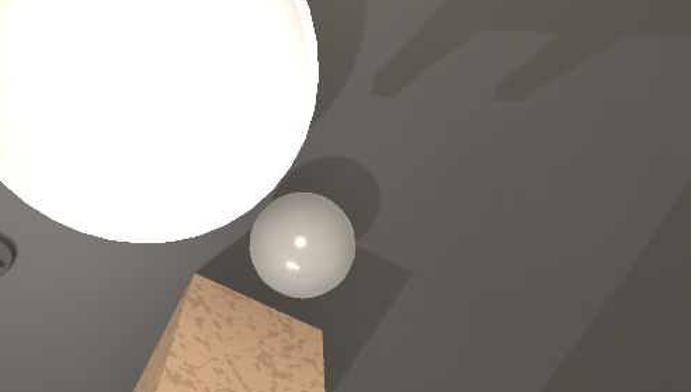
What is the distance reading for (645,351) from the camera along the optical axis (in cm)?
30.0

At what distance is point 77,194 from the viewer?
22.7cm

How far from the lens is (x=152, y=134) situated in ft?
0.806

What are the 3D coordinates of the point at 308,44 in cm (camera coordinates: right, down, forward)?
(-1.2, -4.6, 20.3)

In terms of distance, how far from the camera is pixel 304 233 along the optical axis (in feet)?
0.755

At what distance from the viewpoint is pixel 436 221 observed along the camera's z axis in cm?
27.1

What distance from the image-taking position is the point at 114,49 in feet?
0.767

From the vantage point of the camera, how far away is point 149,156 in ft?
0.799

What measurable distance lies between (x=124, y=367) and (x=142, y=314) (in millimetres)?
30

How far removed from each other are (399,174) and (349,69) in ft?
0.152

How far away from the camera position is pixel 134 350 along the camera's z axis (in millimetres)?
286

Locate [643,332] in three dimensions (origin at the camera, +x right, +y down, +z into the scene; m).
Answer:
(0.128, 0.059, 0.296)
